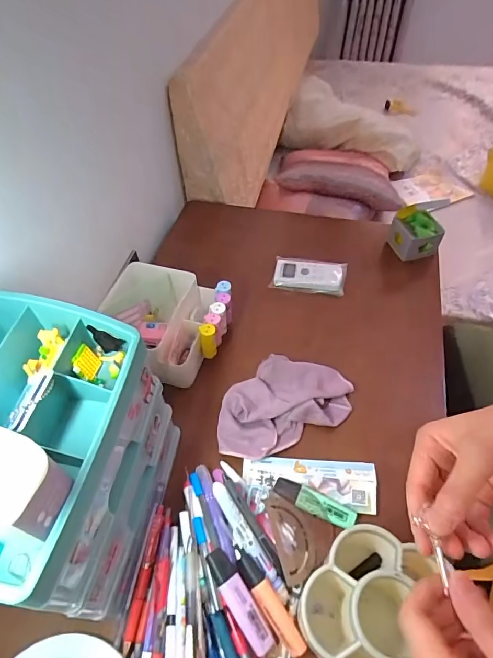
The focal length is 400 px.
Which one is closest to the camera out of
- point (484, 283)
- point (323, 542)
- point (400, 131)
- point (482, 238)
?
point (323, 542)

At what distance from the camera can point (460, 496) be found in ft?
0.81

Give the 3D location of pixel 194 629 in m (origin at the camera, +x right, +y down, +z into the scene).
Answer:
(-0.053, 0.308, 0.402)

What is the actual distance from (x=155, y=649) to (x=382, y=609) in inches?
9.53

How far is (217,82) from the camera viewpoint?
3.072 ft

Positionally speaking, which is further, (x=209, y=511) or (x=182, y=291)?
(x=182, y=291)

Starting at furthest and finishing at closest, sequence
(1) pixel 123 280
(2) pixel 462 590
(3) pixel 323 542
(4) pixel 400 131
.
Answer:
(4) pixel 400 131 → (1) pixel 123 280 → (3) pixel 323 542 → (2) pixel 462 590

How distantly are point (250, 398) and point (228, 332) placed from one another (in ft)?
0.48

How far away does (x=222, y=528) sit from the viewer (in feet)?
1.52

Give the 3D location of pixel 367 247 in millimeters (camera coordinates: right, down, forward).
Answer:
(247, -166, 817)

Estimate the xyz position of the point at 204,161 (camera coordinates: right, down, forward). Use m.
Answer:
(-0.093, -0.371, 0.893)

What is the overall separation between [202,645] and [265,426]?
25.3 cm

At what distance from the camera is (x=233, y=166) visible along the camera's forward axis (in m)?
1.02

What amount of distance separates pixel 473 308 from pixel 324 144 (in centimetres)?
99.3

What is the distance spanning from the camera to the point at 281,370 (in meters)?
0.60

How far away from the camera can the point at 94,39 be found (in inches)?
22.33

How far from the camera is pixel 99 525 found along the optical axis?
0.36 m

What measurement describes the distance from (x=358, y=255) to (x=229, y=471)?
0.50 m

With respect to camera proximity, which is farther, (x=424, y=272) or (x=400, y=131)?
(x=400, y=131)

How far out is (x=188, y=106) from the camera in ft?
2.62

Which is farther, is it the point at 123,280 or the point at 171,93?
the point at 171,93

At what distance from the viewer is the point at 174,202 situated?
0.87 m

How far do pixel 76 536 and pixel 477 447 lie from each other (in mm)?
306
